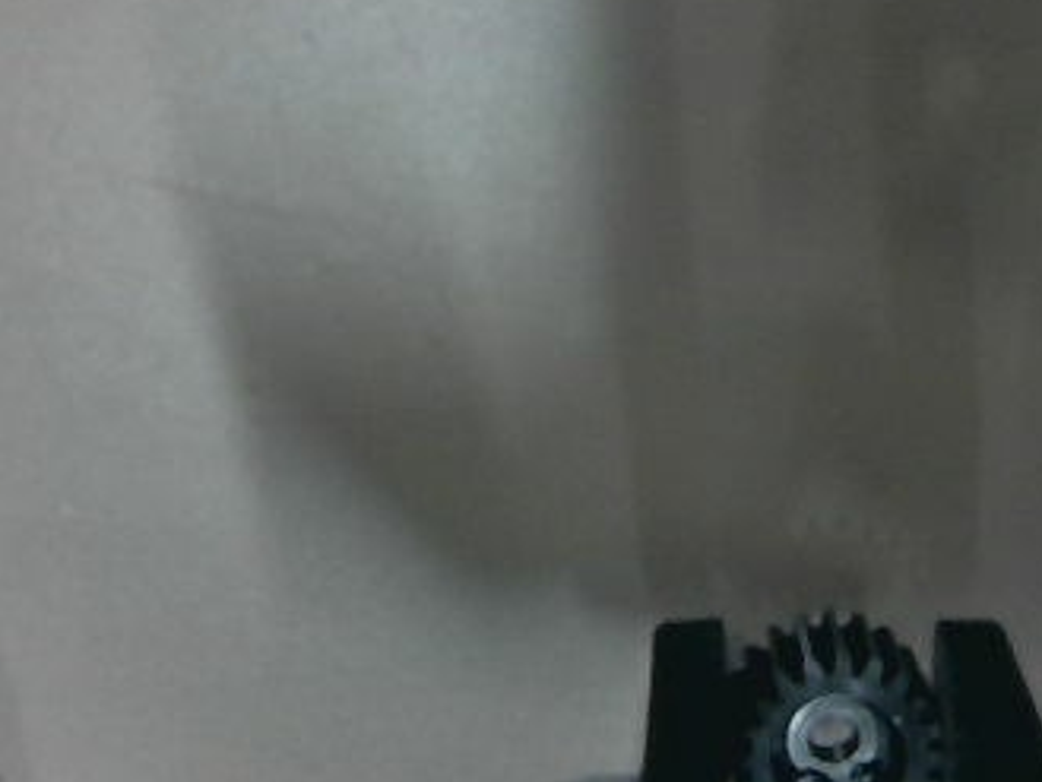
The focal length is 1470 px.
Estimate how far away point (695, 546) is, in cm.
15.9
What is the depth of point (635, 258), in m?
0.15
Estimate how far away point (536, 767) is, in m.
0.17
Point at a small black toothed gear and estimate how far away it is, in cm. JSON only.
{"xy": [844, 751], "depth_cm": 14.3}
